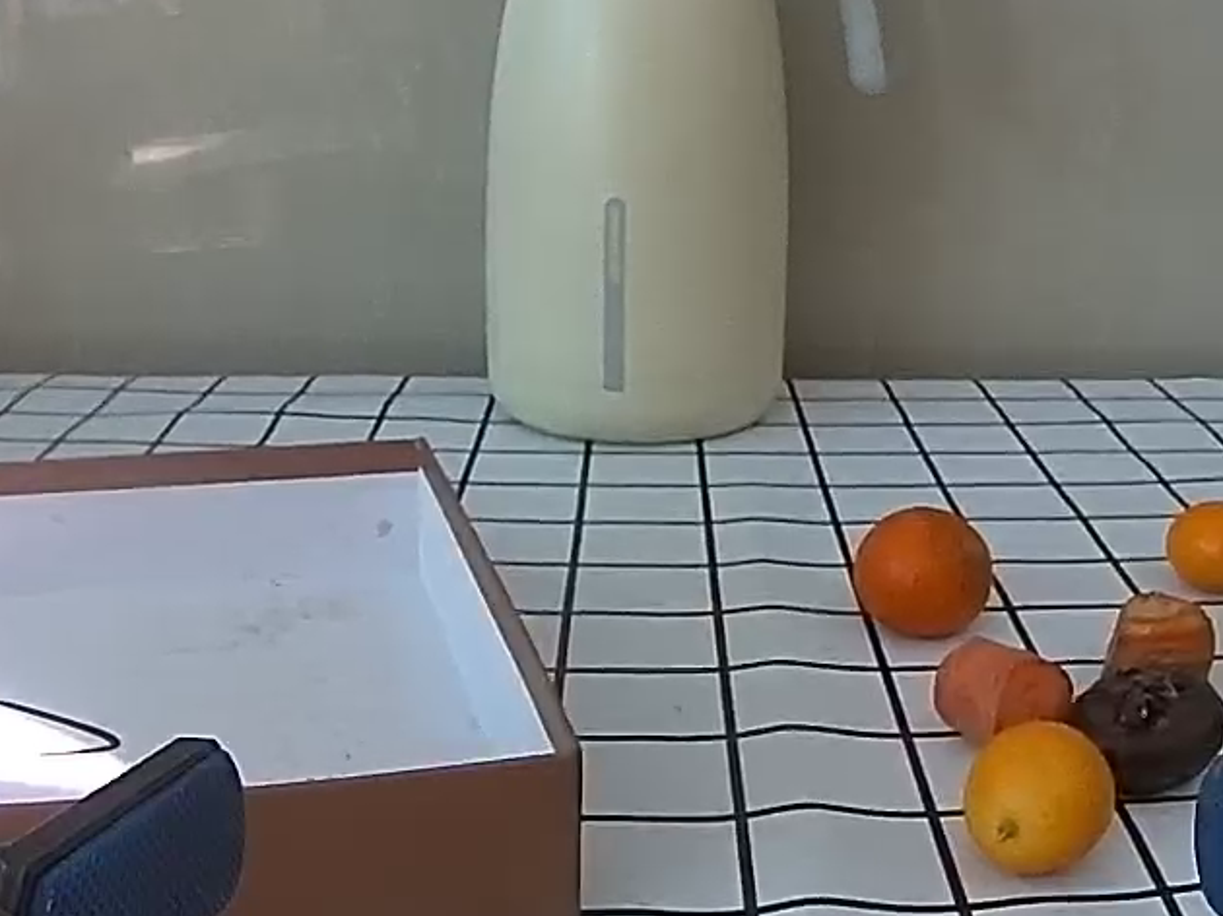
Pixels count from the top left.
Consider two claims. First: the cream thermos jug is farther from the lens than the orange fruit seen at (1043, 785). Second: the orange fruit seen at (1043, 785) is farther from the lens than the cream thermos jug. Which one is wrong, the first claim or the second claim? the second claim
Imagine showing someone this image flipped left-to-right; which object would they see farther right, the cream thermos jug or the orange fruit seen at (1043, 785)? the cream thermos jug
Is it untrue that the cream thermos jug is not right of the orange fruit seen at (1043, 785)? no
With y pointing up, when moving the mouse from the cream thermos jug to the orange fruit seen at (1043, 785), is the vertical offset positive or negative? negative
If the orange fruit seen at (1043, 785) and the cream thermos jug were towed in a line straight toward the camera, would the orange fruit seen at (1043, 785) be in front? yes
